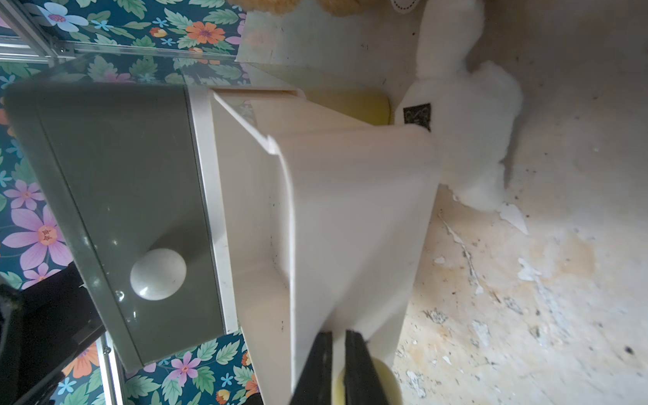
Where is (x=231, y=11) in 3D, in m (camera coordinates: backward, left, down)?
(-0.577, 0.204, -0.397)

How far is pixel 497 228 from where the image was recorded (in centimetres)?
15.0

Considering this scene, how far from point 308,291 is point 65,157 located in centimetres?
13.5

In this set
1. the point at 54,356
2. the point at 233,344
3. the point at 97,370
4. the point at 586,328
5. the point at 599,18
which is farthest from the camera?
the point at 233,344

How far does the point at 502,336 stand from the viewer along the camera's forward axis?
158mm

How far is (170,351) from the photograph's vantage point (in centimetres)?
21.4

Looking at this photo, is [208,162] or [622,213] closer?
[622,213]

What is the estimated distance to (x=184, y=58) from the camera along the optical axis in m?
0.71

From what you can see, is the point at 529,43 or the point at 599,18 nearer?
the point at 599,18

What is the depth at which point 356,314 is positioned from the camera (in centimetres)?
10.1

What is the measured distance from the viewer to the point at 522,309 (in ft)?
0.48

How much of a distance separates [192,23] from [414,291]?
0.70 meters

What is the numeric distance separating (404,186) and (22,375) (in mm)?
298

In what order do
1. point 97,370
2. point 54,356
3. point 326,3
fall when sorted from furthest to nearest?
point 97,370, point 54,356, point 326,3

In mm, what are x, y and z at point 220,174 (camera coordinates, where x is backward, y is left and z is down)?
(-168, 66, -17)

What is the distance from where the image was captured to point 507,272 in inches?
5.88

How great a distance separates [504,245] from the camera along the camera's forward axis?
148 millimetres

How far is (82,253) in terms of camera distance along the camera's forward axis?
0.493 feet

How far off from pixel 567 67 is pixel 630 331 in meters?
0.11

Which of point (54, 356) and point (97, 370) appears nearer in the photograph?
point (54, 356)

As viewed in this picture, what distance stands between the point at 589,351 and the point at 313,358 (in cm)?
13.8

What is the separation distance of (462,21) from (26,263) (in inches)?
34.50

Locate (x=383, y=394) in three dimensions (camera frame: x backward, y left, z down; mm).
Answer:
(-67, -16, 46)
